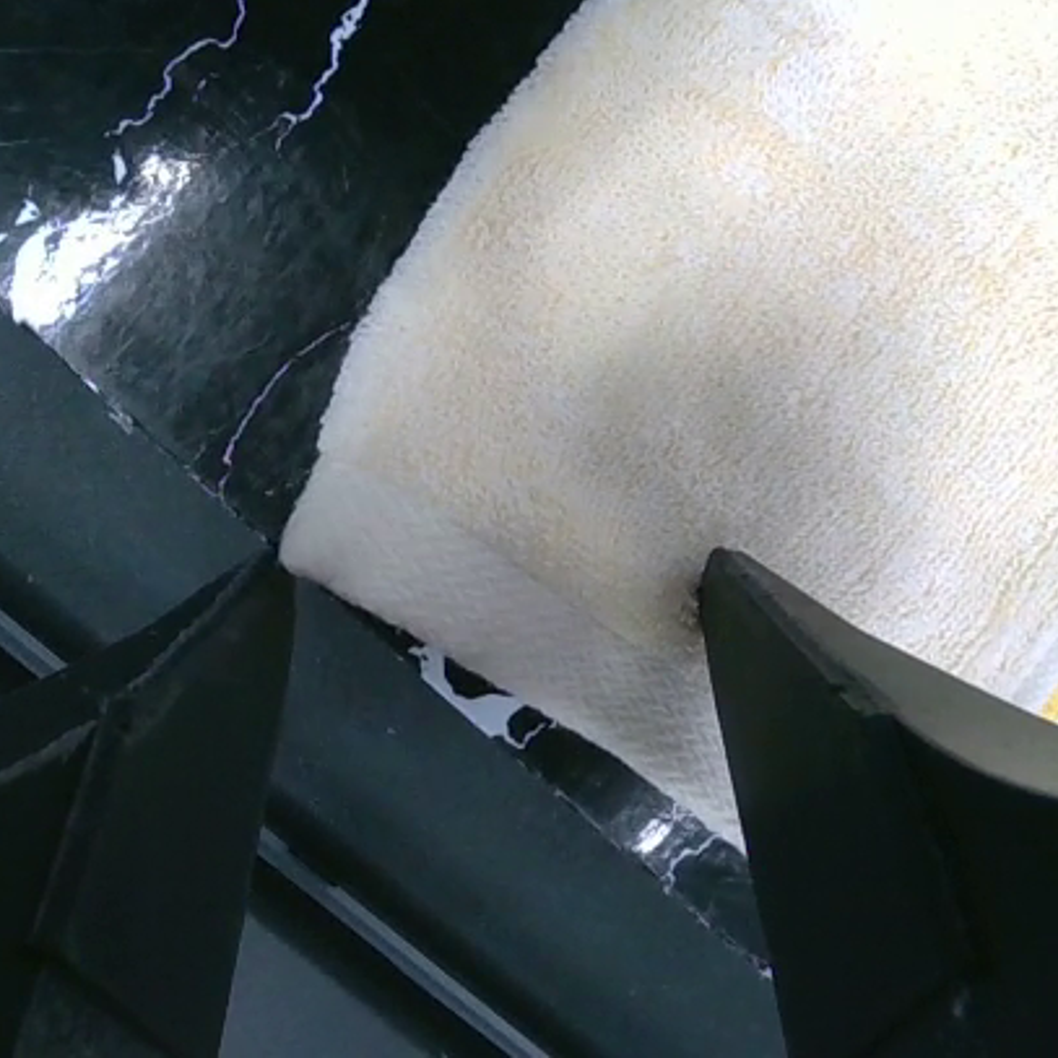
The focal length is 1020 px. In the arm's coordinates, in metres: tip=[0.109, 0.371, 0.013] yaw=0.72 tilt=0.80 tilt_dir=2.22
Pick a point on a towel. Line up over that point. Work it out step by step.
Towel: at (879, 258)
Spot straight below the gripper: (494, 577)
Offset right in the picture ≈ 0.054 m
Offset up in the picture ≈ 0.045 m
Picture right, in the arm's axes = (cos(yaw), sin(yaw)) = (cos(0.72), sin(0.72)) = (0.752, 0.659)
Picture up, in the arm's axes = (-sin(yaw), cos(yaw)) = (-0.659, 0.752)
Move = offset right × picture right + offset up × picture up = 0.054 × (0.752, 0.659) + 0.045 × (-0.659, 0.752) = (0.011, 0.069) m
Goal = tip + move = (0.109, 0.371) + (0.011, 0.069) = (0.120, 0.440) m
Distance to move = √(0.011² + 0.069²) = 0.070 m
Lined up before moving (within 0.02 m)? 0.070 ≥ 0.02, so no
